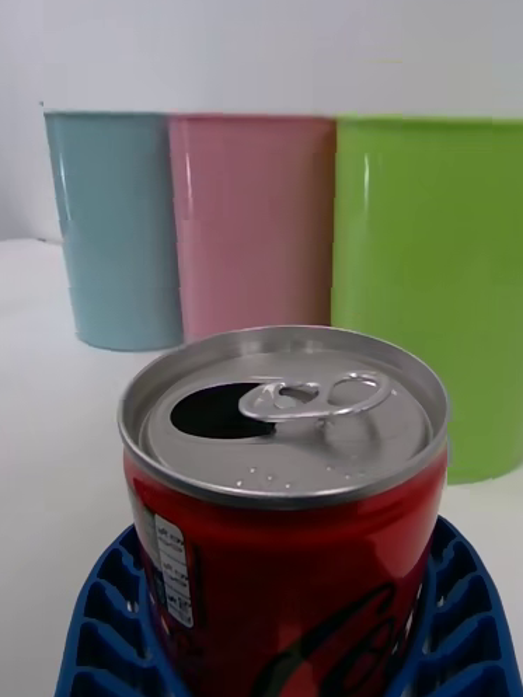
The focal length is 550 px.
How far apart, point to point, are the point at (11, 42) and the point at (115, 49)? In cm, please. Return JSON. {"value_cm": 26.5}
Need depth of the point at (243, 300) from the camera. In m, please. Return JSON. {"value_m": 0.428}
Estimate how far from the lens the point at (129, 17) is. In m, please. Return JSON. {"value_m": 0.701}
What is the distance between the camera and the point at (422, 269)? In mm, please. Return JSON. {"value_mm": 311}
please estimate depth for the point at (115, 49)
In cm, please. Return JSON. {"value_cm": 73.5}
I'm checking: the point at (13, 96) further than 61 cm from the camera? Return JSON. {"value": true}
